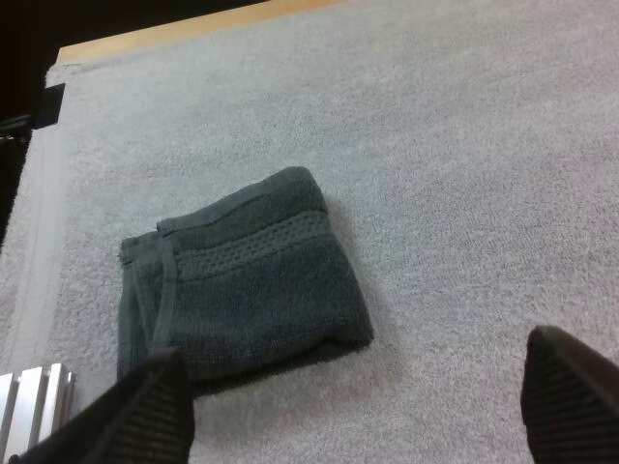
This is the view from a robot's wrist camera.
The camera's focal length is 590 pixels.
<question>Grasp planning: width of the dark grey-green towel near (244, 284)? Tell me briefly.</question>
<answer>Probably around 5.3 inches.</answer>
